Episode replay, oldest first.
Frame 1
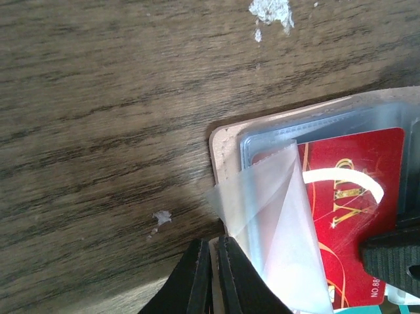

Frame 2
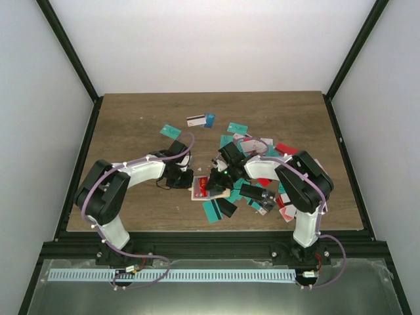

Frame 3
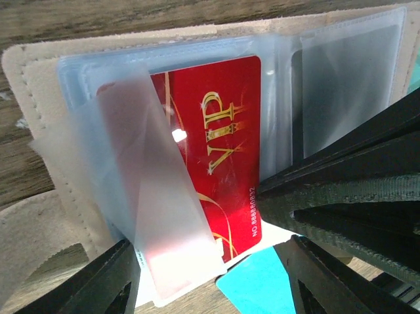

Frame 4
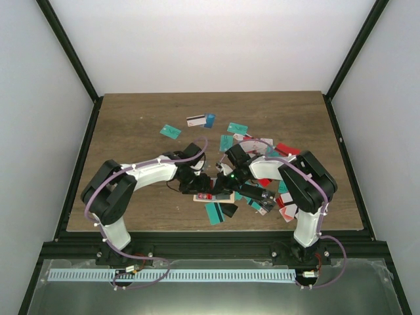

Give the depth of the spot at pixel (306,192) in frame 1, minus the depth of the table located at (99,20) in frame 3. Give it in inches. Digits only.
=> 1
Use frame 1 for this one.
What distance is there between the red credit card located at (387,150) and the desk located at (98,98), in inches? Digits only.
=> 4
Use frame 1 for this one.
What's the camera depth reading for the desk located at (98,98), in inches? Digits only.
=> 3
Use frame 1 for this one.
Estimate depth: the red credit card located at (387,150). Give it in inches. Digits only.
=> 4
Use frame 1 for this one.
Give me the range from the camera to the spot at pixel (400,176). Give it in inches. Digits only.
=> 4
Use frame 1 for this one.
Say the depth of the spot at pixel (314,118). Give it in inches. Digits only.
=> 4
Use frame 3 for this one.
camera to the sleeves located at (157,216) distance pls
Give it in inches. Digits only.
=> 4
